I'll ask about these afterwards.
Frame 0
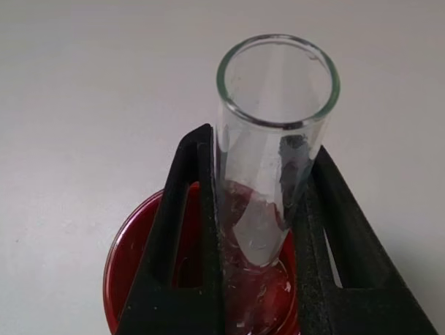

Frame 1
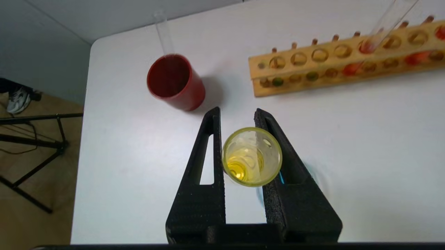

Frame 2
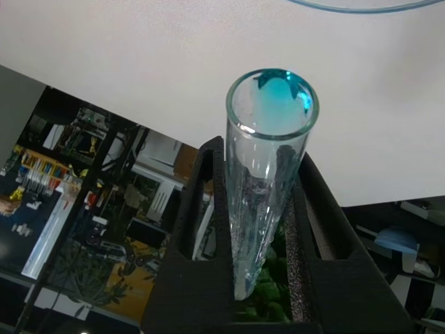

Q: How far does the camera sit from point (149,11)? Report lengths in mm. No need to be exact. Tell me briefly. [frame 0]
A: 321 mm.
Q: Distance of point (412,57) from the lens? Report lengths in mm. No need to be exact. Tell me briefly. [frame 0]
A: About 288 mm.
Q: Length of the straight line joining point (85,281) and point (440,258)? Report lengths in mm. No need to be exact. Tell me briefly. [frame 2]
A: Close to 3260 mm.
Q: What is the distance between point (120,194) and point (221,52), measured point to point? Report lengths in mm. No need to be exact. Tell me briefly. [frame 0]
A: About 112 mm.
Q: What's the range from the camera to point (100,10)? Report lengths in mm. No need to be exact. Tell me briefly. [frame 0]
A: Estimated at 328 mm.
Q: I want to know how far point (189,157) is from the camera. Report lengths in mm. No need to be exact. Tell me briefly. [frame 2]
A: 2597 mm or so.
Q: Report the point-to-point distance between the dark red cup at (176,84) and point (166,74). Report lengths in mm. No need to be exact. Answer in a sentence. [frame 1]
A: My estimate is 34 mm.
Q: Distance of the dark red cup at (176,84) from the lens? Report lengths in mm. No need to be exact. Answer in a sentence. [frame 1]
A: The depth is 446 mm.
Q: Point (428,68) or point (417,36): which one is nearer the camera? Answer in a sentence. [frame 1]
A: The nearer one is point (417,36).
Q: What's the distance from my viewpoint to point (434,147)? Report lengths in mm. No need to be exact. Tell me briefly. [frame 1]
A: Somewhere near 329 mm.
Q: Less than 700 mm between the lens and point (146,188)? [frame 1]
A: Yes.
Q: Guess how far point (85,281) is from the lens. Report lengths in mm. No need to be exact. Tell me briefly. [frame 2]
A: Close to 3754 mm.
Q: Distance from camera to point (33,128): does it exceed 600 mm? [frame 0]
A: No.
